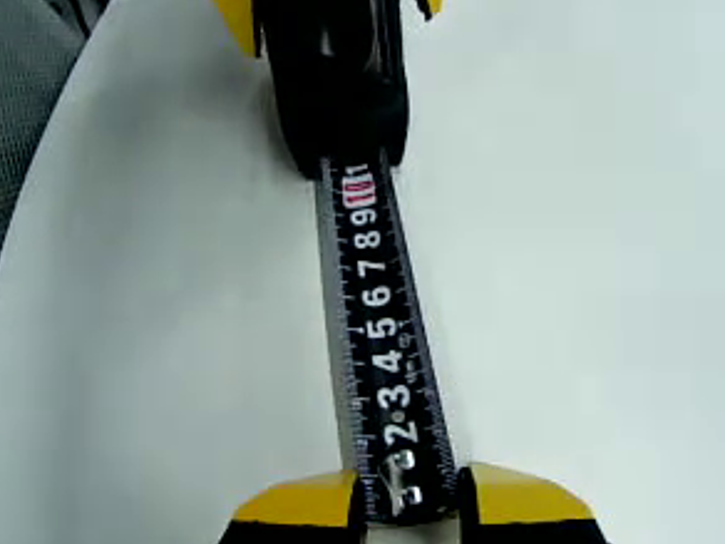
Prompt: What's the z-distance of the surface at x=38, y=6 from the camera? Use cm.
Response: 25.1cm

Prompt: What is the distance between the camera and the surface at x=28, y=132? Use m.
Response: 0.242m

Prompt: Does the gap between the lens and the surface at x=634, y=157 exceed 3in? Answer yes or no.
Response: Yes

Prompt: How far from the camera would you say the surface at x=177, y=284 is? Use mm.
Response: 170mm

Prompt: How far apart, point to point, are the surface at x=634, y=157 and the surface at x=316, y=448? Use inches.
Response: 5.9in

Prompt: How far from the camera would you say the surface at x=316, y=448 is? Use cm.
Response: 13.7cm

